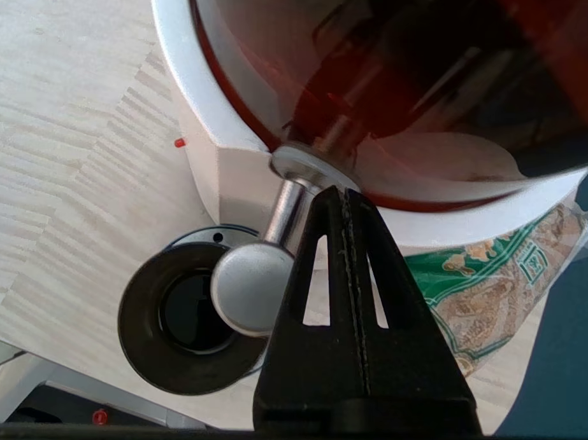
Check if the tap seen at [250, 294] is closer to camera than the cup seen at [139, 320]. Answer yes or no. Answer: Yes.
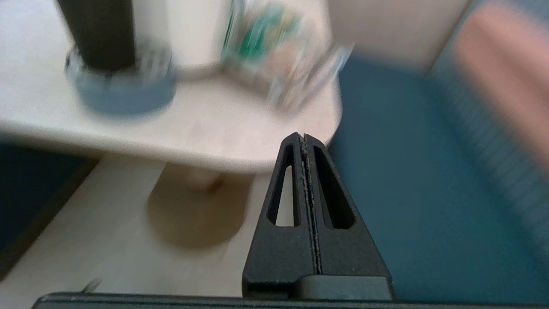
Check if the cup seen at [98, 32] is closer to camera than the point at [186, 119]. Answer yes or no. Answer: Yes.
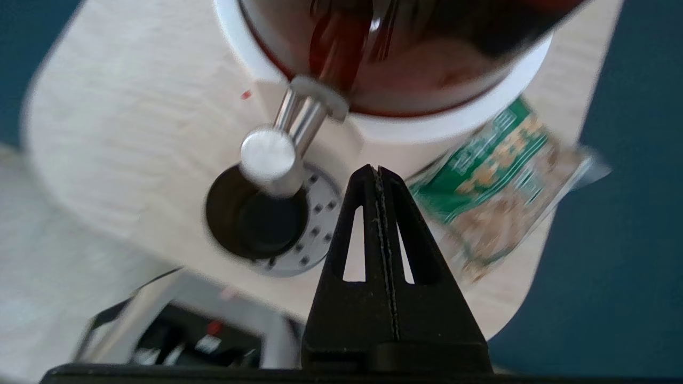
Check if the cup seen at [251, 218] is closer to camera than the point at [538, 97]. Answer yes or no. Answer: Yes.
